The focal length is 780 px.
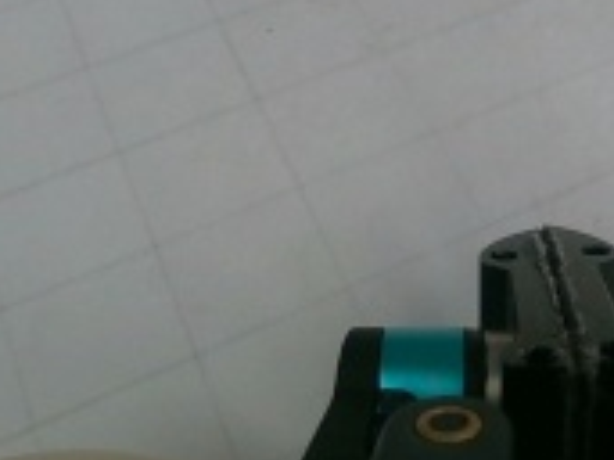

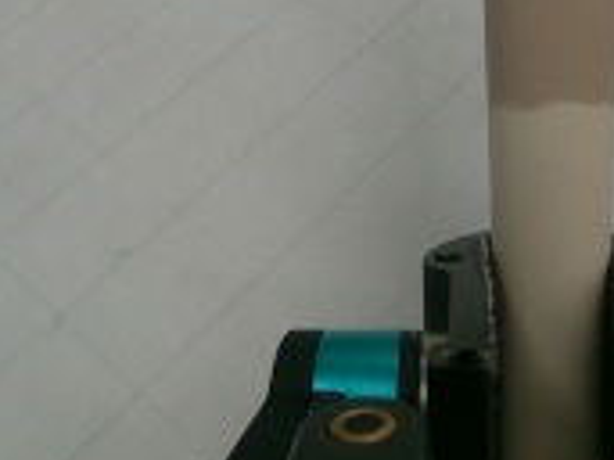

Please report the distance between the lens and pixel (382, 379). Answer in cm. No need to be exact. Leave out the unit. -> 8
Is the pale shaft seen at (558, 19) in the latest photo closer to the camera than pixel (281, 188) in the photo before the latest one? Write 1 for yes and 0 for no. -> 1
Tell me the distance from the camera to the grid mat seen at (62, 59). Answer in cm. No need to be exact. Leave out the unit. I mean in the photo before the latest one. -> 15
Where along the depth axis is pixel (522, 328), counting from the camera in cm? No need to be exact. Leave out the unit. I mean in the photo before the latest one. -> 7
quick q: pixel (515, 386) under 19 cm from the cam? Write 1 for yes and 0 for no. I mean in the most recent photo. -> 1
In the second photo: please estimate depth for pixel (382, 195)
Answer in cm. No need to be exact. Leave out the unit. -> 13
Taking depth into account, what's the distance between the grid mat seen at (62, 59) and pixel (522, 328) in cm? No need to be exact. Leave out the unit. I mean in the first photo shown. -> 10
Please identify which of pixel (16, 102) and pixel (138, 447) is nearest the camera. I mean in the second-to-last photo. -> pixel (138, 447)
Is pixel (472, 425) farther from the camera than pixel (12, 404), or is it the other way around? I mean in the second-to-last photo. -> pixel (12, 404)
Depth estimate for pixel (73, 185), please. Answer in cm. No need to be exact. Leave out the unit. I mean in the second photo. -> 14
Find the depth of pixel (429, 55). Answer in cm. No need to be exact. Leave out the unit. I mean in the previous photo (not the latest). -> 14
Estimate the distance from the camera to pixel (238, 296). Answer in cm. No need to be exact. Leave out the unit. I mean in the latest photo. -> 12
